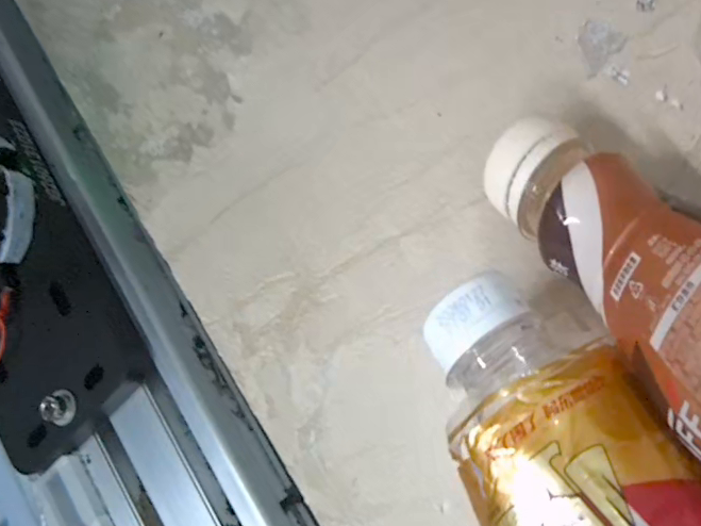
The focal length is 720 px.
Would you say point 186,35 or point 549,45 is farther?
point 186,35

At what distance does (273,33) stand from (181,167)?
2.43 inches

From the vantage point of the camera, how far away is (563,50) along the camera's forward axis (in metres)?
0.23

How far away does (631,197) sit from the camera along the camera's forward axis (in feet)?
0.58

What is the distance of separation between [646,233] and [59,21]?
0.29 m

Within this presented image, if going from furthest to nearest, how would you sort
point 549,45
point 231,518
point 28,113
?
point 28,113, point 231,518, point 549,45

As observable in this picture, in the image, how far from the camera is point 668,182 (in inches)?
8.08

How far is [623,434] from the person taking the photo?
16.3 centimetres

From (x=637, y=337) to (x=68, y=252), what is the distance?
24.8 centimetres

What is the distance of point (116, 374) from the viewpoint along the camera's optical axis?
320 millimetres

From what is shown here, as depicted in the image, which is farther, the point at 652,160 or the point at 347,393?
the point at 347,393

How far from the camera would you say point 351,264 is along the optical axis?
272 millimetres

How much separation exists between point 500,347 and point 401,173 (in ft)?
0.30

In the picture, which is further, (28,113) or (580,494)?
(28,113)

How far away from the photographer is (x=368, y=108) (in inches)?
10.75

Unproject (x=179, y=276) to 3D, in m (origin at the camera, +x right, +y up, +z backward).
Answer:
(-0.059, -0.005, -0.317)

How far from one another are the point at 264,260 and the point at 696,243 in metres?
0.17

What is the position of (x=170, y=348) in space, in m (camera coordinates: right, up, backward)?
(-0.063, -0.032, -0.320)

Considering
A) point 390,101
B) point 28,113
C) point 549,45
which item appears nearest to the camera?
point 549,45

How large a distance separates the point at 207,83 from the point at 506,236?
5.56 inches

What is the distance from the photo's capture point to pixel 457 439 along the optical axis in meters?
0.18

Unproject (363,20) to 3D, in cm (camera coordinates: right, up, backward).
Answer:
(0.7, 8.2, -27.8)

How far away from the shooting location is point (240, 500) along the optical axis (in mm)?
294
